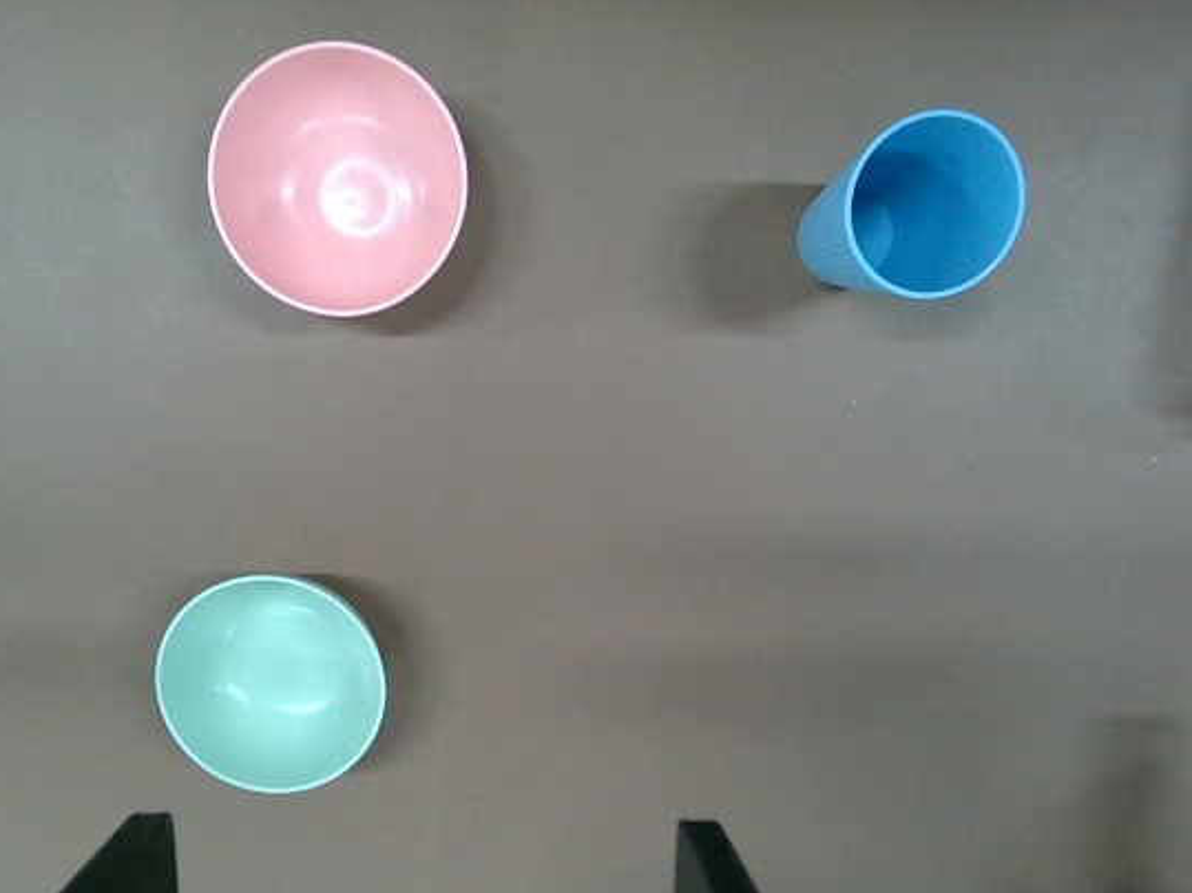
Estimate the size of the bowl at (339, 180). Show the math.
True size ~ 13.6 cm
Edges: (337, 43), (337, 314)
Size in the image = 314 - 43 = 271 px
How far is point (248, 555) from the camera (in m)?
0.542
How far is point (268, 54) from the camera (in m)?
0.482
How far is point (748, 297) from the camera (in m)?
0.504
